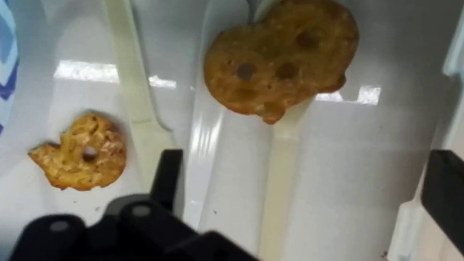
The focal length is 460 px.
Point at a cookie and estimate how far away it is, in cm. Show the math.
Location: (278, 59)
Endpoints: (213, 96), (354, 21)
Span in pixels = sqrt((354 - 213)**2 + (96 - 21)**2) = 160 px
Actual span ~ 6.2 cm
Depth = focal length * actual span / span in pixels = 460 * 6.2 / 160 = 17.8 cm
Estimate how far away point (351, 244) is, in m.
0.23
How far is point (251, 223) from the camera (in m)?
0.22
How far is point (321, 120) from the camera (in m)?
0.20
